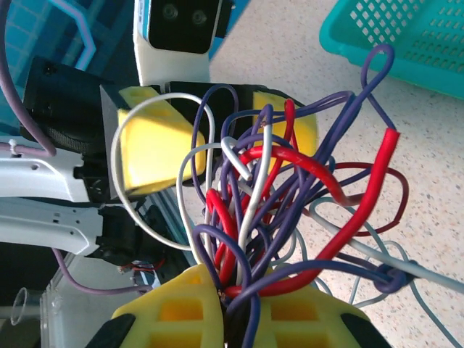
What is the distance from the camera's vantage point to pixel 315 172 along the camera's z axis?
75mm

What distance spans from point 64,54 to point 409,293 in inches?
27.80

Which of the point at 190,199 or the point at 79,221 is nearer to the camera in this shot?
the point at 79,221

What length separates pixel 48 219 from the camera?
0.39m

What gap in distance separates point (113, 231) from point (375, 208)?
1.244 feet

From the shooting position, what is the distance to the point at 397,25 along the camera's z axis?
0.34 metres

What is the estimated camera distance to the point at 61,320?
75.0cm

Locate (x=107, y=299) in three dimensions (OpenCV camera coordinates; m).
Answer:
(-0.285, 0.280, 0.640)

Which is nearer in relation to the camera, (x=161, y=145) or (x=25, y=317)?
(x=161, y=145)

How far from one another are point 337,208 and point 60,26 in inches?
23.97

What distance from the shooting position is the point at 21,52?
0.54 m

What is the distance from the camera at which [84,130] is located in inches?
8.63

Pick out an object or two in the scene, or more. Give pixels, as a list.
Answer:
- cables (268, 196)

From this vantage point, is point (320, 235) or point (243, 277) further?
point (320, 235)

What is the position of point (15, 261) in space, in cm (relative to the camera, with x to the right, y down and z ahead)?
(-64.6, 25.3, 83.4)

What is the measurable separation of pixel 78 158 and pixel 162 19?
17.8 cm

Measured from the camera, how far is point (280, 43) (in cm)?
51.4

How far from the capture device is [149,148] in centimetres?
11.5
